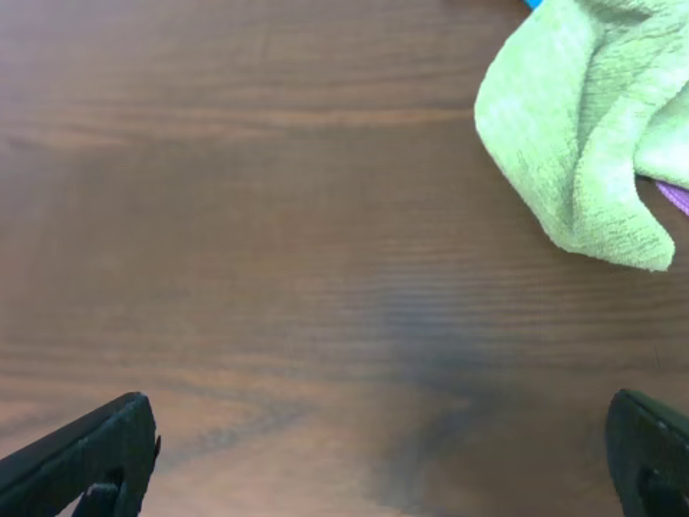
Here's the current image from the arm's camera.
[request] Up or down in the image to point at the green cloth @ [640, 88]?
[reply] up
[request] Align with the green cloth: left or right?
[reply] right
[request] How far in front of the end effector tip, along its axis, is the green cloth? A rough figure will do. Don't use digits.
[reply] fifteen centimetres
